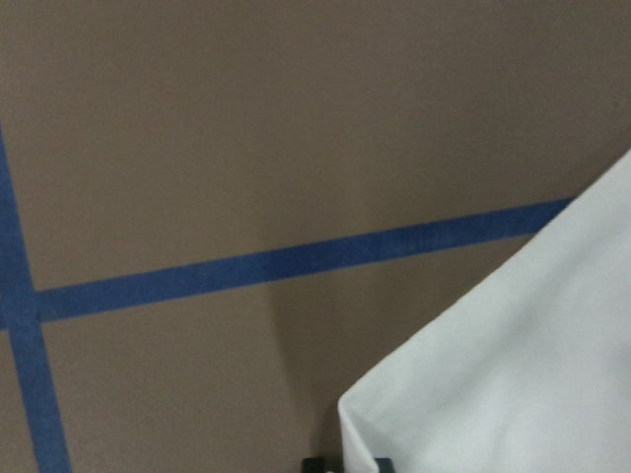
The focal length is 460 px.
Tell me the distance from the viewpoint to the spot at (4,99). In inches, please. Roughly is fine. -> 5
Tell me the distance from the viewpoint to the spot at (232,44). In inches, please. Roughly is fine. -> 6
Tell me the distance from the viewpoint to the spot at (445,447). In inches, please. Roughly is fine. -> 6
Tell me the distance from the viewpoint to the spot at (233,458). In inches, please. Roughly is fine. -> 6
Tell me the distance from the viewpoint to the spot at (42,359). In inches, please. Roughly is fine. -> 6
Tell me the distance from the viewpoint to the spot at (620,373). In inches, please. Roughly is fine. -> 6
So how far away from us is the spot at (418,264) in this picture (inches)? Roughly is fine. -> 6
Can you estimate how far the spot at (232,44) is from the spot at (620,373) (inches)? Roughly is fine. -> 7
